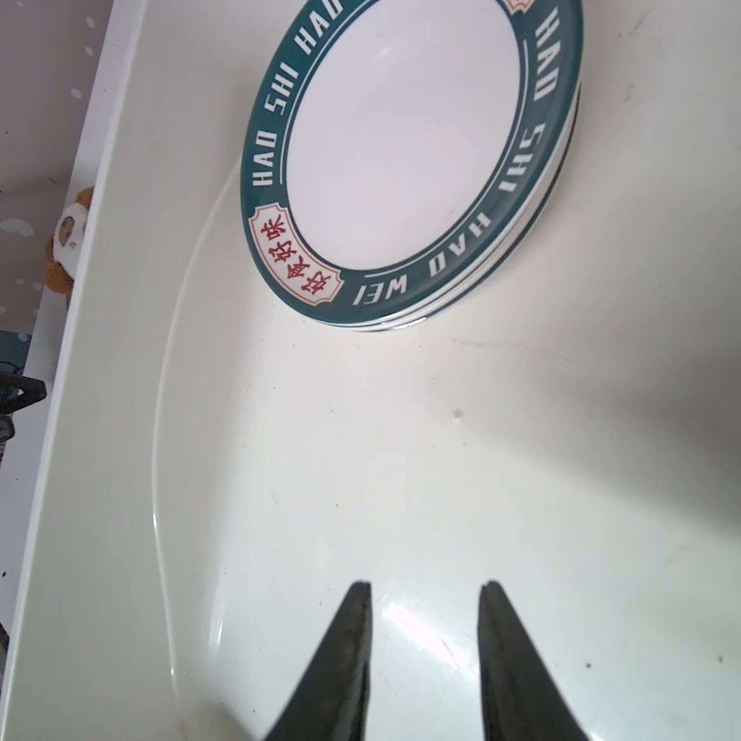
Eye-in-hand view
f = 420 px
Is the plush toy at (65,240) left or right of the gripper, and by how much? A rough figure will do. Left 300 mm.
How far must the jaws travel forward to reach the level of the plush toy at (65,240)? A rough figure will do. 300 mm.
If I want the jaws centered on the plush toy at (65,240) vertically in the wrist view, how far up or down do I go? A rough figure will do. Up 17 mm.
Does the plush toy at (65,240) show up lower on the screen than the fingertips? No.
